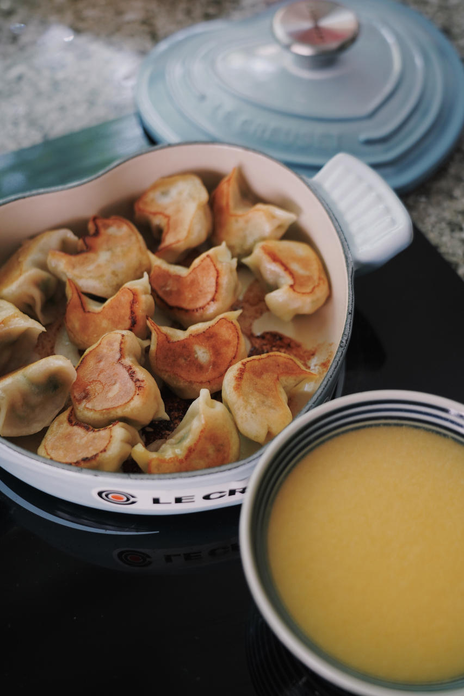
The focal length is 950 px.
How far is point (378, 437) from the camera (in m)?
0.456
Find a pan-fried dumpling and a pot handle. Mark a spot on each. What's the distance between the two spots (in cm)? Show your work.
Pan-fried dumpling: at (194, 440), depth ≈ 50.6 cm
Pot handle: at (364, 211), depth ≈ 58.4 cm
Gap across the image ≈ 16.7 cm
Depth gap = 58.4 − 50.6 = 7.8 cm
Straight-line distance = √(gap across the image² + depth gap²) = √(16.7² + 7.8²) = 18.4 cm
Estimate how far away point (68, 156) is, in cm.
70.7
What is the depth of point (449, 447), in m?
0.452
